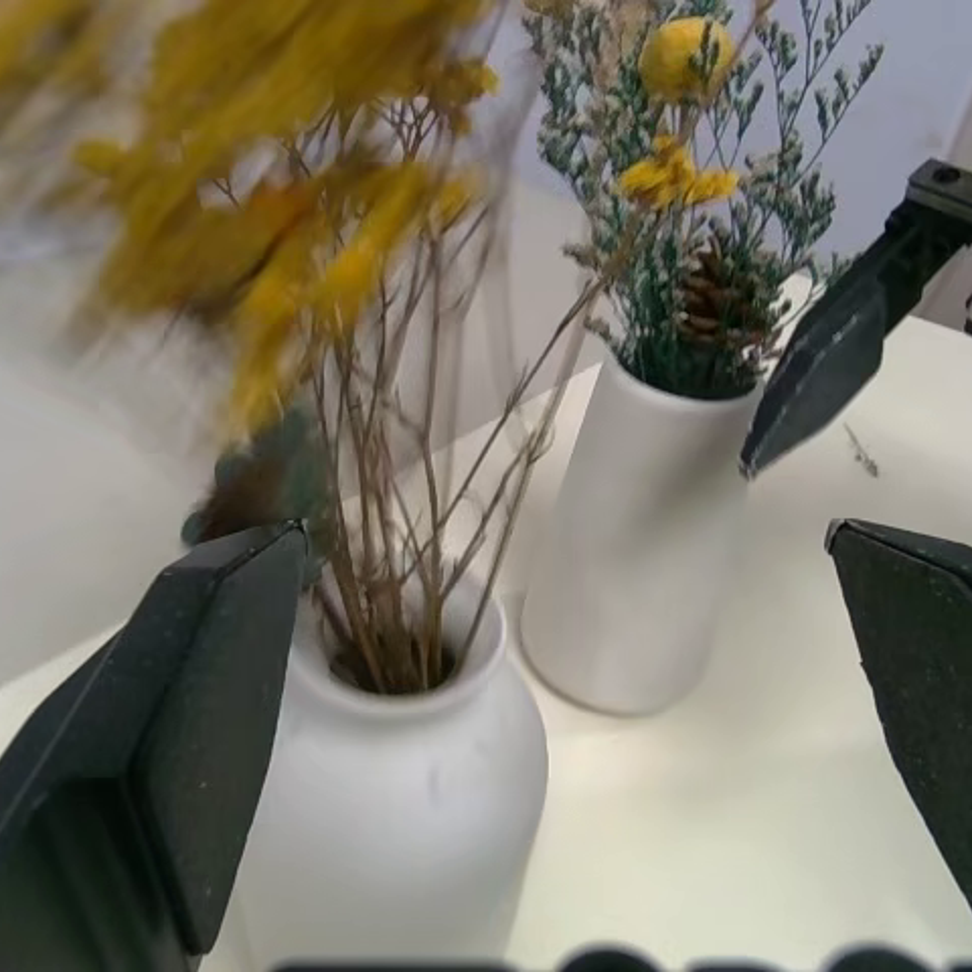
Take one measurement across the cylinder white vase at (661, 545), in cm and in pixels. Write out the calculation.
Actual size ≈ 7.1 cm
Endpoints: (553, 516), (733, 565)
Apparent size = √((733 - 553)² + (565 - 516)²) = 187 px
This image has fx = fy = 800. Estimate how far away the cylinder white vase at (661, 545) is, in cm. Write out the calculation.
Depth = focal length × actual size / apparent size = 800 × 7.1 / 187 = 30.4 cm
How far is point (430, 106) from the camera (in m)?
0.110
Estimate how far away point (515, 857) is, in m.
0.190
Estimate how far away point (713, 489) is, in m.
0.269
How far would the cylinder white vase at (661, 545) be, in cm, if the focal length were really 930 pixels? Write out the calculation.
Depth = focal length × actual size / apparent size = 930 × 7.1 / 187 = 35.3 cm
